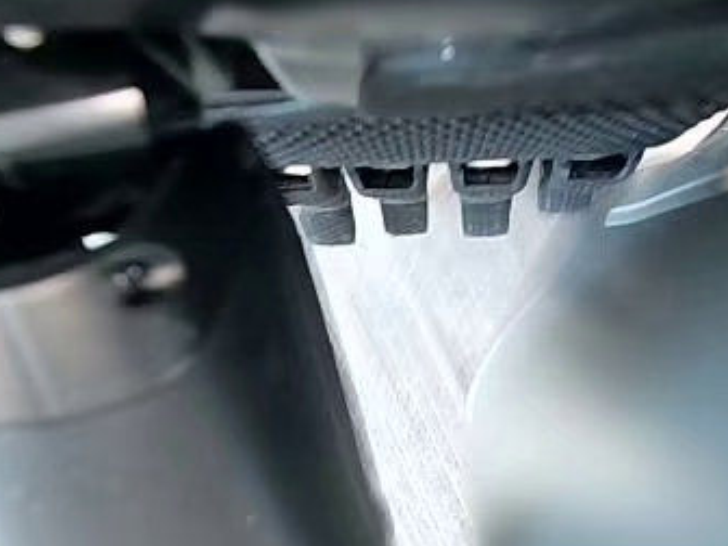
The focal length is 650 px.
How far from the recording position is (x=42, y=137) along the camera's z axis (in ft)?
0.184

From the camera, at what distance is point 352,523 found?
6.9 cm

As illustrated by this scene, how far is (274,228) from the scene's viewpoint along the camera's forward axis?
0.218ft

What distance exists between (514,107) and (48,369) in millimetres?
48

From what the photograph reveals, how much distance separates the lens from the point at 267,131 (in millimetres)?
77

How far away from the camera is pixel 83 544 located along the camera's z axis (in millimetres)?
54

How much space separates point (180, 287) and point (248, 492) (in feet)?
0.065

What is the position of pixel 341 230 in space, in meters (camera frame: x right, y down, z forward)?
(-0.004, -0.008, 0.128)

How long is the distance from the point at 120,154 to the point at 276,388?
0.93 inches

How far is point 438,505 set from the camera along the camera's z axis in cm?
62.7

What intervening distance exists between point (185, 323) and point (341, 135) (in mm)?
36

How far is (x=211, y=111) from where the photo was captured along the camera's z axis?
0.065 meters

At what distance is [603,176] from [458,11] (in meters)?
0.058

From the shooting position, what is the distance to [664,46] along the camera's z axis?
0.181ft

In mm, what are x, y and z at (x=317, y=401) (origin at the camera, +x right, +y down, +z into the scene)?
(-5, 13, 67)

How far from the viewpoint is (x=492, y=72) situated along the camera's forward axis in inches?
2.34

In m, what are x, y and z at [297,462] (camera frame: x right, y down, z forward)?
(-0.006, 0.019, 0.063)
